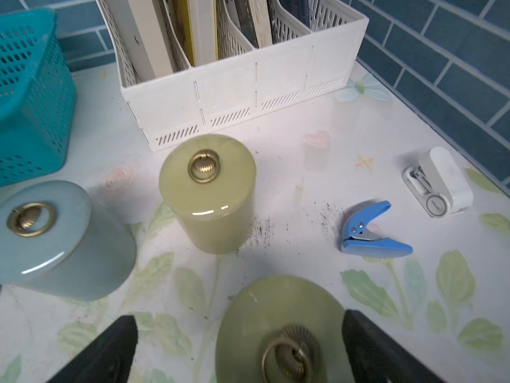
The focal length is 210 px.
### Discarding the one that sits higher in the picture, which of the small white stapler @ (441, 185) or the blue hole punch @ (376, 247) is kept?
The blue hole punch.

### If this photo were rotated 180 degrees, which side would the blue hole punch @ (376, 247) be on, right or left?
Left.

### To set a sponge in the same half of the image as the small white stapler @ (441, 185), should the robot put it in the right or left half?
Right.

